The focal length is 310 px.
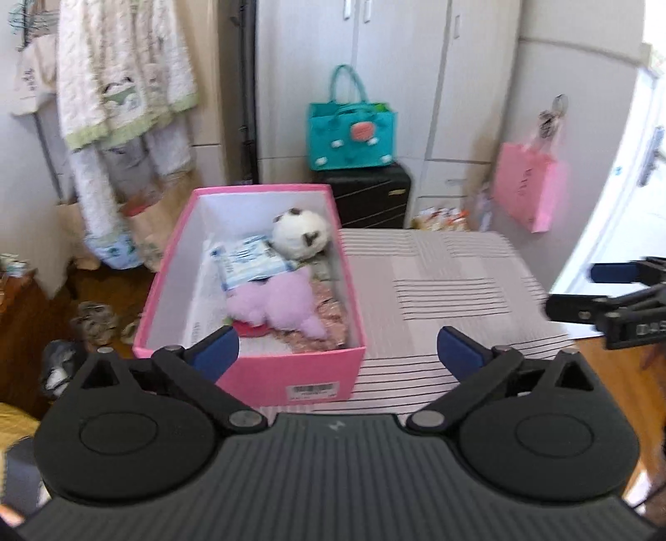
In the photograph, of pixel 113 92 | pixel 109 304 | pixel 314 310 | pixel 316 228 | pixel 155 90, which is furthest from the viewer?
pixel 109 304

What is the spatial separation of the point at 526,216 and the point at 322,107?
0.833m

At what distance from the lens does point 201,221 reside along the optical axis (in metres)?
0.457

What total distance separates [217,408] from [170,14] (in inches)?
46.51

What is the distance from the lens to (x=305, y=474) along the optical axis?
4.2cm

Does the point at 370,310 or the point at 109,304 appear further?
the point at 109,304

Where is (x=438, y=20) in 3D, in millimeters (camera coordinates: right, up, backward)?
(384, 881, -861)

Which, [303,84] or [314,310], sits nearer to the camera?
[314,310]

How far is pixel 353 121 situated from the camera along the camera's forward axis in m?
0.931

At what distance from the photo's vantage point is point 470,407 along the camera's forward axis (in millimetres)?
63

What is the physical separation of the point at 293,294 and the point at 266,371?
0.107 meters

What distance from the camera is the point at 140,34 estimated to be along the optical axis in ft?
2.061

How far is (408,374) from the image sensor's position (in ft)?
1.138

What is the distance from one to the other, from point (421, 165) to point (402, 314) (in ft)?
3.331

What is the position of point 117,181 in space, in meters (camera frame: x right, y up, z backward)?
(-1.056, 0.367, -1.202)

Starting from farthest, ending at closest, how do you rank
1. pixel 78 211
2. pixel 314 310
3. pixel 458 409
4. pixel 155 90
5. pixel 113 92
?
pixel 78 211
pixel 155 90
pixel 113 92
pixel 314 310
pixel 458 409

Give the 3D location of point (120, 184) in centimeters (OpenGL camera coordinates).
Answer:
(-104.3, 34.9, -121.5)

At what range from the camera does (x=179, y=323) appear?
1.121 feet

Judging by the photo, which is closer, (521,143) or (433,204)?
(521,143)

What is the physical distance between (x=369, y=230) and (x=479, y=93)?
0.976 metres

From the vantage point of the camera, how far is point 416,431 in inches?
2.15

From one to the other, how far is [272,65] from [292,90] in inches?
4.71

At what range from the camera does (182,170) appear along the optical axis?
1.147 m
